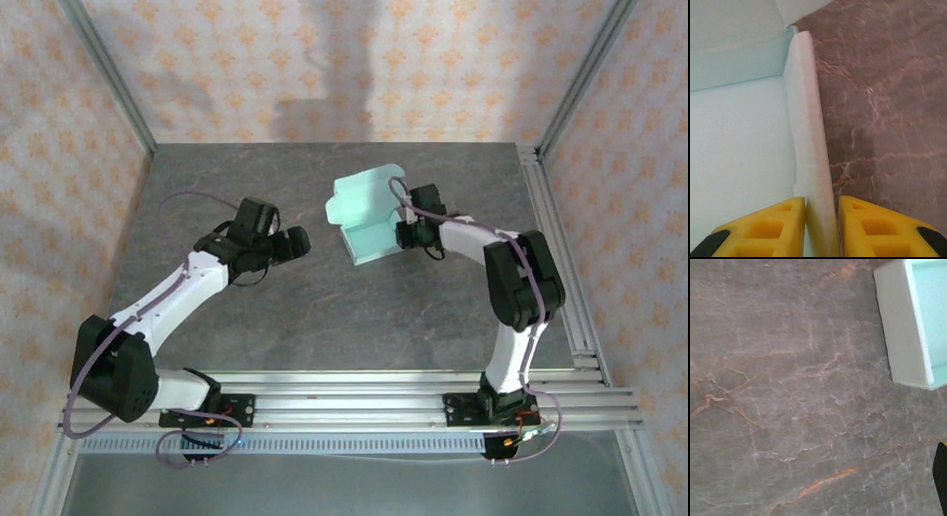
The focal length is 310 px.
[INFO] the box near x=944, y=309 distance along gripper axis: 218 millimetres
[INFO] lateral move to align with the box near x=944, y=309: 141 millimetres to the right
